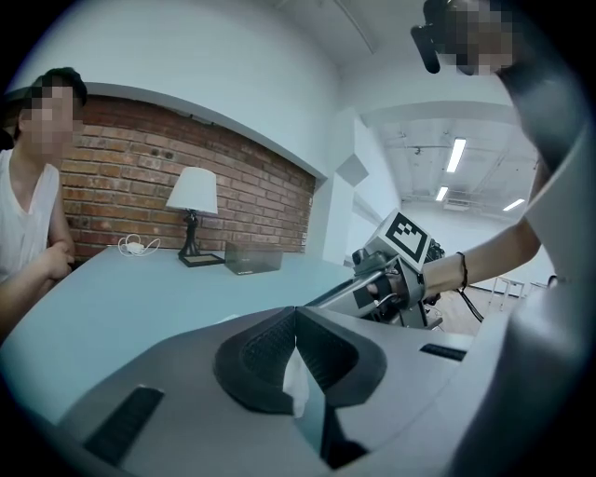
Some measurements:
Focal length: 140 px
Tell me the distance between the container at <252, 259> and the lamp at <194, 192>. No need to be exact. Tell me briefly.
My estimate is 34cm.
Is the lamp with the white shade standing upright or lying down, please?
Standing upright
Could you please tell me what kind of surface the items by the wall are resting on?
They are resting on a pale blue tabletop.
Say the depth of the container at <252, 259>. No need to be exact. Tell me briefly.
48cm or so.
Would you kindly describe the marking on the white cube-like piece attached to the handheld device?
It has a black-and-white square marker pattern, like a simple pixelated code.
